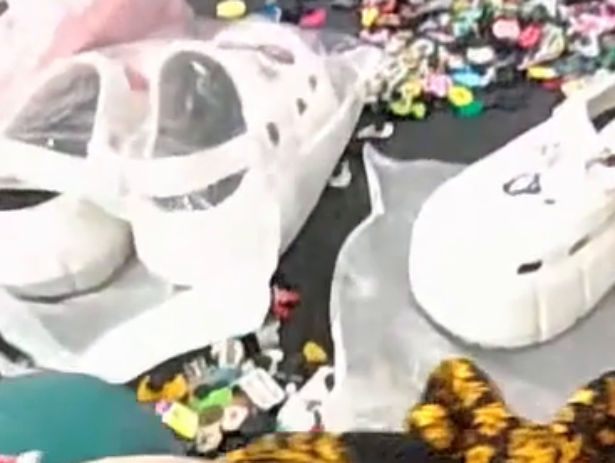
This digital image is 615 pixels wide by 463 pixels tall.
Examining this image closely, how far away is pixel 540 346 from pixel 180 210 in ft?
0.775

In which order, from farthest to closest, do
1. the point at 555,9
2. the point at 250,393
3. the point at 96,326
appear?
the point at 555,9, the point at 96,326, the point at 250,393

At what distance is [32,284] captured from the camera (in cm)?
62.6

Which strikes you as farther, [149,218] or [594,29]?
[594,29]

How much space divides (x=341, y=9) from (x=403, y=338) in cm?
57.9

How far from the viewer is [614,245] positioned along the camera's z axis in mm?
584

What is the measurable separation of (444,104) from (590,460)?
64.8 cm

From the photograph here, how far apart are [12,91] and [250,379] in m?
0.300

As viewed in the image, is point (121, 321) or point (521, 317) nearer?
point (521, 317)

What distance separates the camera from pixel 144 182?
0.615 meters

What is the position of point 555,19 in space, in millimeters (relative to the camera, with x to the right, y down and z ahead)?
(238, -203, 921)

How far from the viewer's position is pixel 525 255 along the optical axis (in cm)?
54.9

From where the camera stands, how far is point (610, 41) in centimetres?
88.7

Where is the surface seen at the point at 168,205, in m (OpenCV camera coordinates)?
(-0.088, -0.016, 0.615)

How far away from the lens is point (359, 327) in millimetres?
568

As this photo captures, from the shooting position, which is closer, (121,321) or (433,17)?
(121,321)

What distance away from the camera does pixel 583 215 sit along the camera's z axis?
55.5cm

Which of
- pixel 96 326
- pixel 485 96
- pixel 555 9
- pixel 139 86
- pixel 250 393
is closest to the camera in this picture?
pixel 250 393

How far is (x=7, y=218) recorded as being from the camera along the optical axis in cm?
64.2

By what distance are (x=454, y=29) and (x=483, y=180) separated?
0.362 meters

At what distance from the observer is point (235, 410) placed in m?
0.519

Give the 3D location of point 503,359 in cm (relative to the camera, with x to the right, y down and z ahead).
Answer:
(11.5, 7.5, 57.1)

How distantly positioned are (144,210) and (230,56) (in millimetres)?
134
